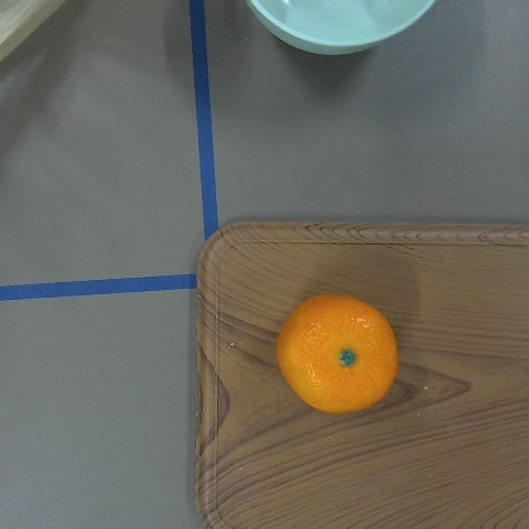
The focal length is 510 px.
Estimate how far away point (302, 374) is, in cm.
29.7
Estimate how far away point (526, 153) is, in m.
0.35
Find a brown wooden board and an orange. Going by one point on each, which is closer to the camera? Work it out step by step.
Brown wooden board: pixel (472, 441), depth ≈ 34.0 cm
Orange: pixel (336, 346), depth ≈ 29.1 cm
Depths: 29.1 < 34.0
Closer to the camera: orange
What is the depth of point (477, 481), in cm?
34.0
